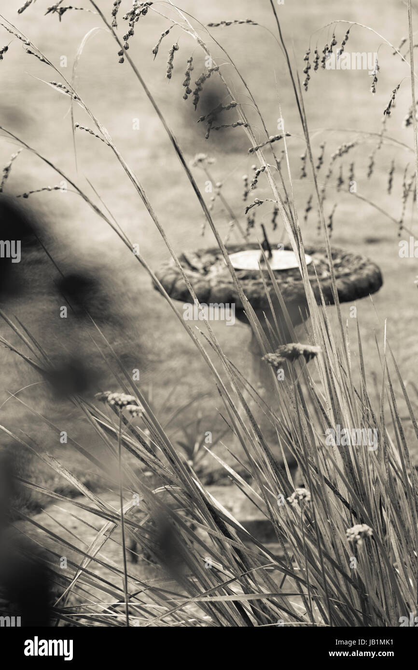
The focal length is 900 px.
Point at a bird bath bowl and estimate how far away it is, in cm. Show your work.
Position in the image: (252, 285)
Edge pixels: (163, 288), (381, 283)
Apparent size = √((381 - 163)² + (288 - 283)²) = 218 px
True size ≈ 46.1 cm
Depth = focal length × true size / apparent size = 900 × 46.1 / 218 = 190.3 cm
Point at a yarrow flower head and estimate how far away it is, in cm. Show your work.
Position in the image: (291, 354)
Edge pixels: (261, 359), (320, 348)
Apparent size = √((320 - 261)² + (359 - 348)²) = 60 px
True size ≈ 7.5 cm
Depth = focal length × true size / apparent size = 900 × 7.5 / 60 = 112.5 cm
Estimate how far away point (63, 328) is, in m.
1.048
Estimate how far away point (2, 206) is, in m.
1.053
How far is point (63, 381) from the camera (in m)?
1.030
